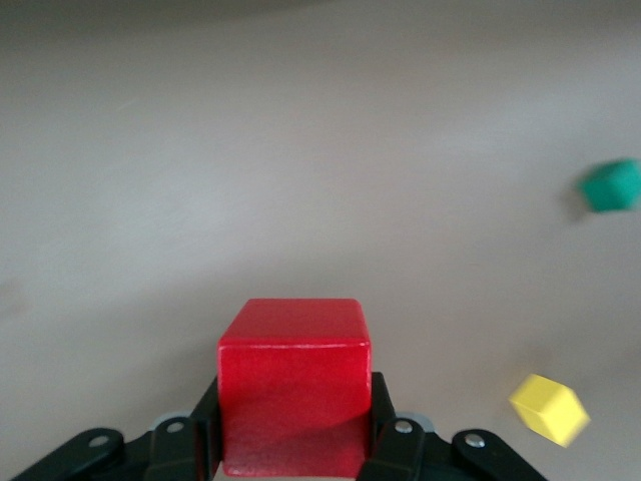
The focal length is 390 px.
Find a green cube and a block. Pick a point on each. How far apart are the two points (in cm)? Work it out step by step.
Green cube: at (611, 187), depth ≈ 48.2 cm
Block: at (294, 356), depth ≈ 12.2 cm
Difference across the image ≈ 38.5 cm
Depth difference = 48.2 − 12.2 = 36.0 cm
Total distance = √(difference across the image² + depth difference²) = √(38.5² + 36.0²) = 52.7 cm
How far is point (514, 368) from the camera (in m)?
0.488
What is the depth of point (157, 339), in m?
0.359
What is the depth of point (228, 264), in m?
0.381
